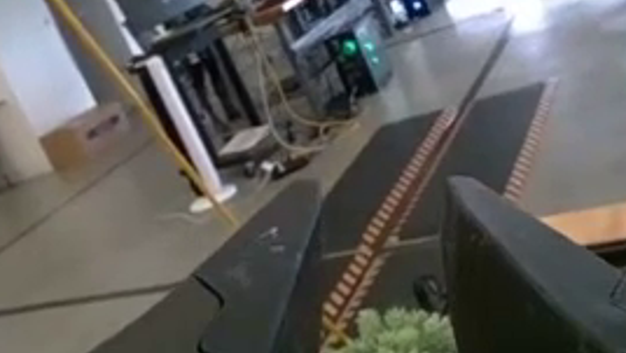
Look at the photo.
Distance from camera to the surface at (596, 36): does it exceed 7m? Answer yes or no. no
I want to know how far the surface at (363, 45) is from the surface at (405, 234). 2.27m
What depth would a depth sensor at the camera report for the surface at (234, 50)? 4.84m
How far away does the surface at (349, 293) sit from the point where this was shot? 2.69m
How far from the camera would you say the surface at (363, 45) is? 4.91m
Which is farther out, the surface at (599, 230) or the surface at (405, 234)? the surface at (405, 234)
